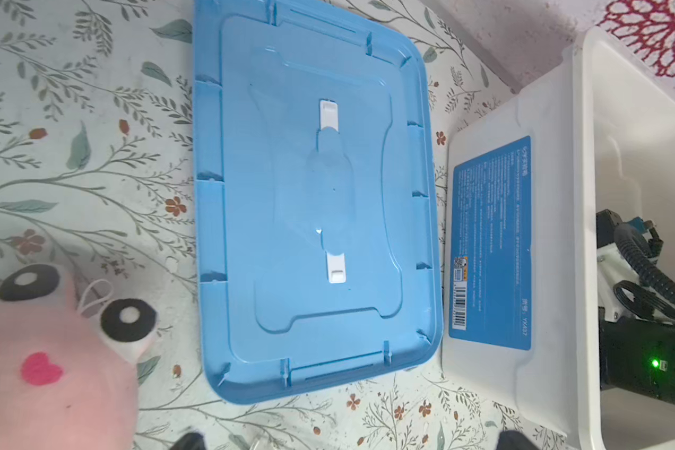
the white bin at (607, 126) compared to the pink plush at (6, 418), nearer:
pink plush
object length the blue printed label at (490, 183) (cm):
18.1
